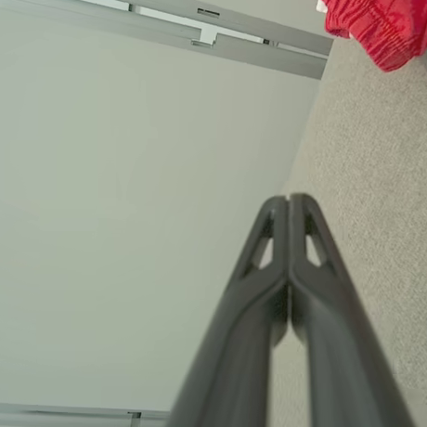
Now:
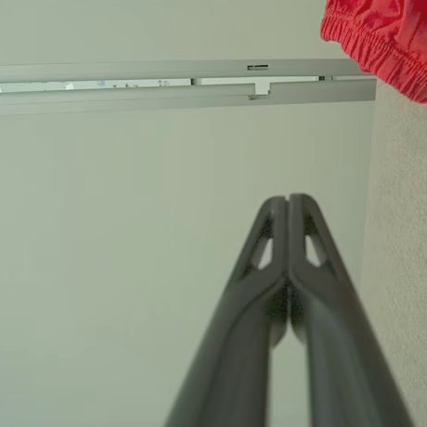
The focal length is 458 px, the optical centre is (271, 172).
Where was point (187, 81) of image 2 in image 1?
[125, 5]
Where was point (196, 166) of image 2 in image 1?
[118, 101]
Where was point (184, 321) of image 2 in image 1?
[70, 260]
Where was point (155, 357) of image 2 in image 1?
[30, 292]
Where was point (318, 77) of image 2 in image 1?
[264, 40]
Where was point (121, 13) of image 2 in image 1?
out of view
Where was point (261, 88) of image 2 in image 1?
[206, 36]
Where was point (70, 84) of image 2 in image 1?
out of view
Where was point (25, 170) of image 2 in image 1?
out of view
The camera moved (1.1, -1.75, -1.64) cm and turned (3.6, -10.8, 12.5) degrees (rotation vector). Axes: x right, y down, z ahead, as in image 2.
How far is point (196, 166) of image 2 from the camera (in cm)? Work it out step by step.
Match in image 1: (118, 101)
Lens distortion: small
With the camera's turn undone = (118, 101) rotated by (-3.6, 10.8, -12.5) degrees = (201, 156)
Shift in y = 156 - 166 = -10 px
Pixels from centre = 156 - 172 = -16 px
Depth = (focal length * move down - pixels from centre * move ahead) / shift = (458 * (-1.75) - (-16) * (-1.64)) / (-10) = (-801.5 - 26.24) / (-10) = -827.74 / (-10) = 82.8 cm
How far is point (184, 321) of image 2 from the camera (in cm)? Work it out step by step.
Match in image 1: (70, 260)
Lens distortion: small
With the camera's turn undone = (70, 260) rotated by (-3.6, 10.8, -12.5) degrees = (188, 315)
Shift in y = 315 - 321 = -6 px, too small to triangulate
Estimated depth ≈ 99.0 cm
